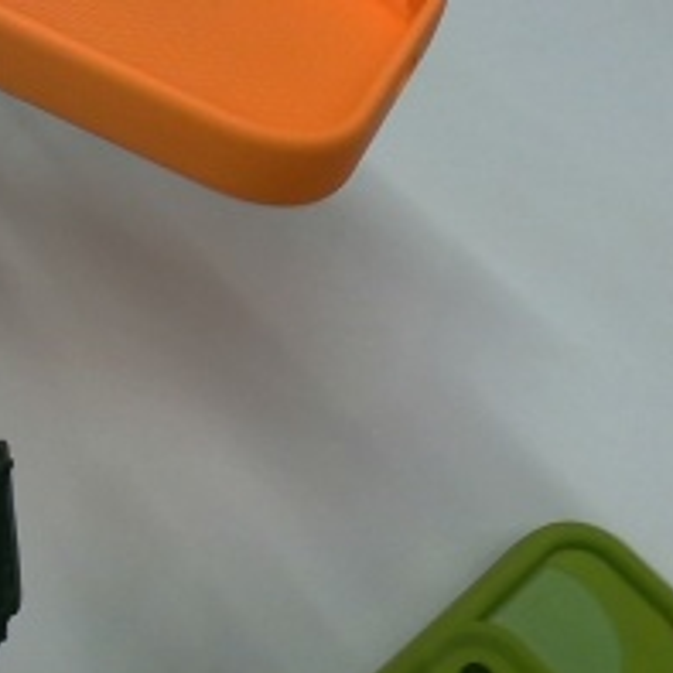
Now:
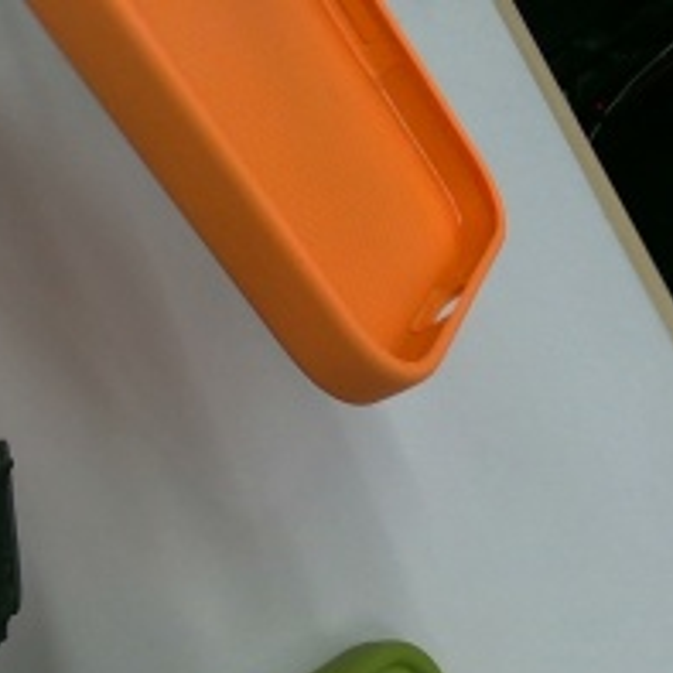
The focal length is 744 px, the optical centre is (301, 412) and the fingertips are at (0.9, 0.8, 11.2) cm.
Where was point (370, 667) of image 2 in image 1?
[528, 558]
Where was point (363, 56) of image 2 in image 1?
out of view
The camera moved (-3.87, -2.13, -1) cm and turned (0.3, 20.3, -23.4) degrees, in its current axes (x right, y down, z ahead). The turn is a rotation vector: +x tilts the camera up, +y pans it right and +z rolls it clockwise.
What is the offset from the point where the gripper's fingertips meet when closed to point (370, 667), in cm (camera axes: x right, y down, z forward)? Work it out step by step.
In image 1: (528, 558)
Lens distortion: small
With the camera's turn undone = (528, 558) rotated by (-0.3, -20.3, 23.4) degrees = (190, 581)
Parallax in x = 190 - 370 = -180 px
Pixels from centre = 190 - 301 = -111 px
Depth = (focal length * move right - pixels from centre * move ahead) / parallax = (744 * (-3.87) - (-111) * (-1)) / (-180) = (-2879.28 - 111) / (-180) = -2990.28 / (-180) = 16.6 cm
Right of the camera = (x - centre x) * depth / focal length = (370 - 301) * 16.6 / 744 = 1.5 cm
Down from the camera = (y - centre y) * depth / focal length = (667 - 412) * 16.6 / 744 = 5.7 cm
Offset = (right, down, depth) - fingertips = (1.5, 5.7, 16.6) - (0.9, 0.8, 11.2) = (0.6, 4.9, 5.4) cm
Is that point where the fingertips would close? no
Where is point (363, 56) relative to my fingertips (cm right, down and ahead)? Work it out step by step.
In image 1: out of view, so can't triangulate
Estimated depth ~ 15.0 cm
Right of the camera = (x - centre x) * depth / focal length = (363 - 301) * 15.0 / 744 = 1.2 cm
Down from the camera = (y - centre y) * depth / focal length = (56 - 412) * 15.0 / 744 = -7.2 cm
Offset = (right, down, depth) - fingertips = (1.2, -7.2, 15.0) - (0.9, 0.8, 11.2) = (0.3, -8.0, 3.8) cm
Is that point where the fingertips would close? no
